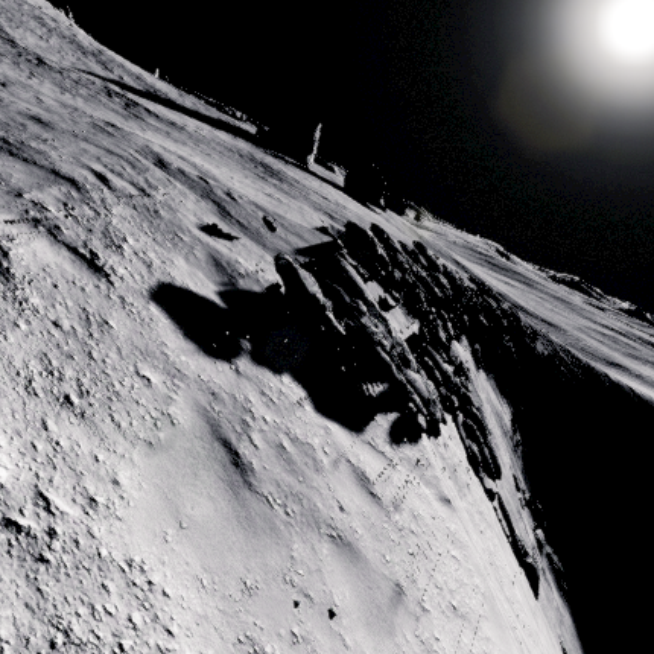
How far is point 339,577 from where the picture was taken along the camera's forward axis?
173 inches

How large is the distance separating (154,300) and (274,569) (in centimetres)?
301

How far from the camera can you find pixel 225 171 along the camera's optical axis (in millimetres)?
18821

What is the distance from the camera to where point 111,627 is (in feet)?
8.68

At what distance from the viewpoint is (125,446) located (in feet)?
12.1

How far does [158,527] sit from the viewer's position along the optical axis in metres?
3.40

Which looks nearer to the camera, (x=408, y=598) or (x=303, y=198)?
(x=408, y=598)

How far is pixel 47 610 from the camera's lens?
2448mm

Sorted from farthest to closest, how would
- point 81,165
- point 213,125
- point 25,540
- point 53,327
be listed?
point 213,125 → point 81,165 → point 53,327 → point 25,540

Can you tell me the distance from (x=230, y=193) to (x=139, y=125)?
32.3 feet

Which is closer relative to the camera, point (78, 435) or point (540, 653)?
point (78, 435)

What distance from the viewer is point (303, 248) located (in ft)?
43.1

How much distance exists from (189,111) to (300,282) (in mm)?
44937

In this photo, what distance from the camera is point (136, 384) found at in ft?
13.9

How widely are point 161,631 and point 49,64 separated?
1245 inches

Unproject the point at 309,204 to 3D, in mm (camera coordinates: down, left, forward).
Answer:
(-5975, 809, 23070)

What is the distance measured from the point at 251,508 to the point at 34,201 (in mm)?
3870

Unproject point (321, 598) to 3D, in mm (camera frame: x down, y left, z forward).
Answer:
(2098, 24, 4075)

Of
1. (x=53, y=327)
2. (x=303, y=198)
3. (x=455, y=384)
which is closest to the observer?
(x=53, y=327)

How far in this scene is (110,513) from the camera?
3.14 metres

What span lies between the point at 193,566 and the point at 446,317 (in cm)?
1852

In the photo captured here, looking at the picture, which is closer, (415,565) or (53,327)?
(53,327)

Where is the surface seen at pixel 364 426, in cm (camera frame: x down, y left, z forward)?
(142, -57, 729)
